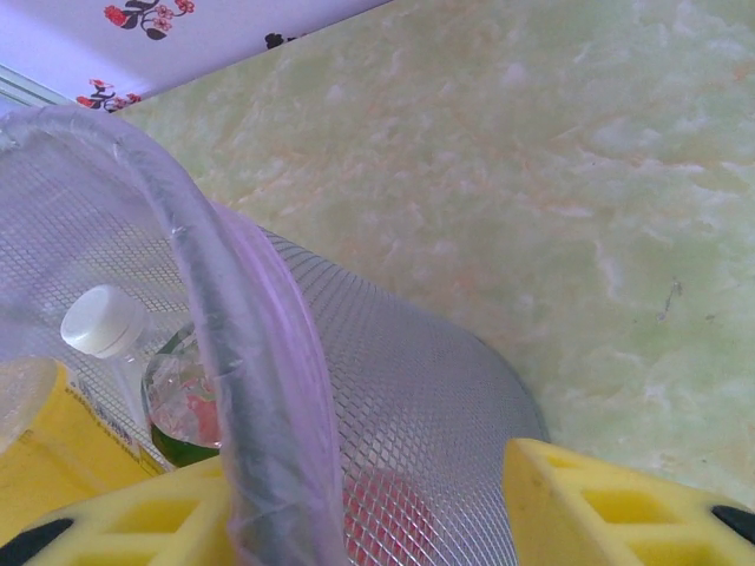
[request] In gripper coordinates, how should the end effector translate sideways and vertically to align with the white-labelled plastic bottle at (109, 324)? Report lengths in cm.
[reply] The gripper should go 12.5 cm to the left and 3.1 cm down.
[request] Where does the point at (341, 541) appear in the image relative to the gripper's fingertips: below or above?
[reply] In the image, the point at (341, 541) is below the gripper's fingertips.
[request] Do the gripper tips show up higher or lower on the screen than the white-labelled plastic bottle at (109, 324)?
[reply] In the camera image, the gripper tips appear lower than the white-labelled plastic bottle at (109, 324).
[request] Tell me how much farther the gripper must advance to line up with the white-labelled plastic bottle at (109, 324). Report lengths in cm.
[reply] 11.0 cm along the approach axis.
